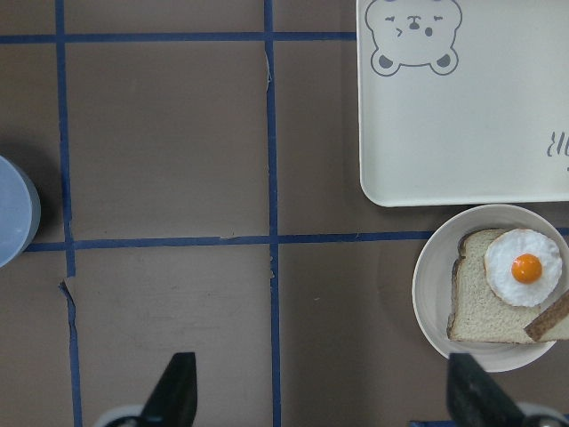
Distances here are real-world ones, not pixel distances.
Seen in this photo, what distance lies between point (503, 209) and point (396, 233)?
0.408ft

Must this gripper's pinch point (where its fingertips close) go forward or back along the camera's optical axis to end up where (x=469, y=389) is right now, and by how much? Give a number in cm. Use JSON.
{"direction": "back", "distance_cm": 3.2}

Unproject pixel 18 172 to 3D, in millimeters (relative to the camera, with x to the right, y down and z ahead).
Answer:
(-282, -45, 431)

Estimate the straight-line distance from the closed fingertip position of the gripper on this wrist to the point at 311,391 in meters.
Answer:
0.380

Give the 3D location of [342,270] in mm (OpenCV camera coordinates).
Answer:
(68, 67, 499)

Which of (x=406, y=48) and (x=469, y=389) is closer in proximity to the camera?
(x=469, y=389)

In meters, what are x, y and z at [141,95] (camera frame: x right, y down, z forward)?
(-0.169, -0.139, 0.481)

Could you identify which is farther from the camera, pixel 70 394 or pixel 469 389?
pixel 70 394

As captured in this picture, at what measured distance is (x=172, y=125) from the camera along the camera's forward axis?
1.587 feet

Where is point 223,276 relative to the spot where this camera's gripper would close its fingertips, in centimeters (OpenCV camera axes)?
(-8.8, 1.6, 33.4)

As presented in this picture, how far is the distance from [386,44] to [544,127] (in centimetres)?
21.8

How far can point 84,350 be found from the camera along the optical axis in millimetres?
491

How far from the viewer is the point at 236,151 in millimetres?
488

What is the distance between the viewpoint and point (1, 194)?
0.470m

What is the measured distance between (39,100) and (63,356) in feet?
0.993

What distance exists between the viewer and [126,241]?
0.488 m

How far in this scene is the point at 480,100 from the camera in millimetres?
496

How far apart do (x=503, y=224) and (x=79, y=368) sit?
53.7 cm

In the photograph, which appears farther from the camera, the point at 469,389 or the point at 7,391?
the point at 7,391

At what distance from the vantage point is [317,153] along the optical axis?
1.614ft

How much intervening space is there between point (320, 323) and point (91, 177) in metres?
0.323

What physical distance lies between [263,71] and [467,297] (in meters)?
0.359

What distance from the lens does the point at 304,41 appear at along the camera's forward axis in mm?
485

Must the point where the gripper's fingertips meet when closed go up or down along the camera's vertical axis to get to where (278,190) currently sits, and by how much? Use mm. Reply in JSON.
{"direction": "up", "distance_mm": 87}

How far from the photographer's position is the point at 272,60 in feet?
1.591
